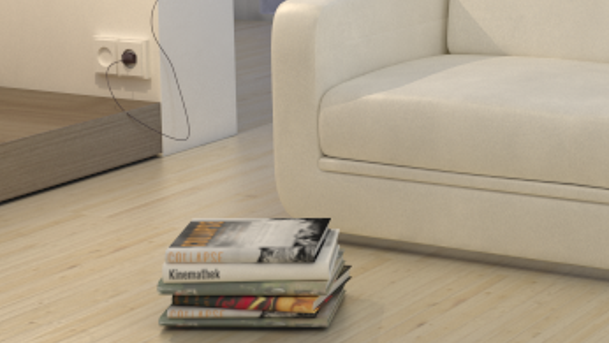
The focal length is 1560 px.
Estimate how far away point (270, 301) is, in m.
3.115
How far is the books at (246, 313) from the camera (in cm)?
313.5
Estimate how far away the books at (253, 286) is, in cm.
312.9
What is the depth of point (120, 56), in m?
4.565
